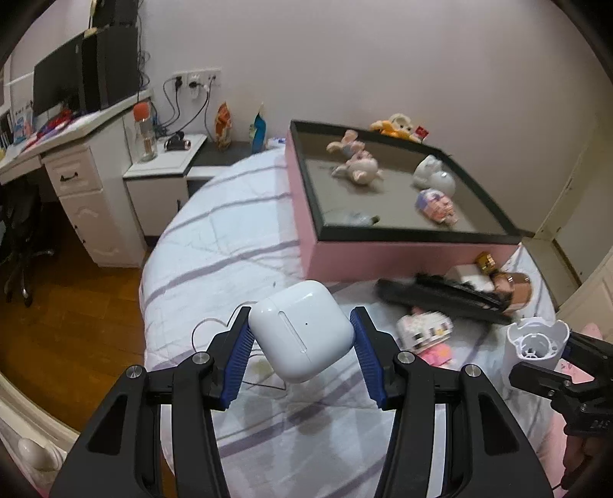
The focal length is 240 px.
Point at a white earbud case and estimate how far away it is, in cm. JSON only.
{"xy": [302, 332], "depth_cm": 9.6}
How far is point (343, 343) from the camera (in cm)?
9.7
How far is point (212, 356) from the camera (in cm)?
7.7
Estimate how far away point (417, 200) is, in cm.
28.9
